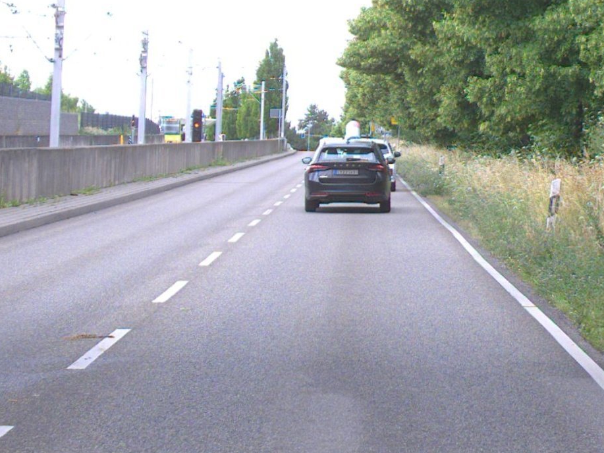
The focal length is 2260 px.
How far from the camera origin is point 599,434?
11655mm

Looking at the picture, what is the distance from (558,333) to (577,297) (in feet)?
8.05

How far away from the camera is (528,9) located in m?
40.1

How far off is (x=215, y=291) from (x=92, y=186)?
27.7 m

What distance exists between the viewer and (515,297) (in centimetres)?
2176

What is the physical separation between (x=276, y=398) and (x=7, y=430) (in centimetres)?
211

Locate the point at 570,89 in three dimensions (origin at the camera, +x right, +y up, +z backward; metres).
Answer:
(4.66, 2.37, -39.11)

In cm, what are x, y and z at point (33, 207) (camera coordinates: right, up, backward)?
(-466, 32, -3940)

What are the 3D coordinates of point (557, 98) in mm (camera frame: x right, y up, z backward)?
(4483, 2240, -39482)

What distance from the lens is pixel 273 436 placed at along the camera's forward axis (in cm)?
1155

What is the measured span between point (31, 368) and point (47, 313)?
4.41 m

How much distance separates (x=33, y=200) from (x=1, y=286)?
60.7 feet

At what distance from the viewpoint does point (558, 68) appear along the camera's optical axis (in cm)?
3870

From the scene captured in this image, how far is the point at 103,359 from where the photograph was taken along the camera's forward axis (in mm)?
15572

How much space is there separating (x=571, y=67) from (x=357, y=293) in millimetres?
17567

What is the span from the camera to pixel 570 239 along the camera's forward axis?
2472cm

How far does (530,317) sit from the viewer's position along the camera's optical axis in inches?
765

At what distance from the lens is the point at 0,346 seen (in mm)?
16490
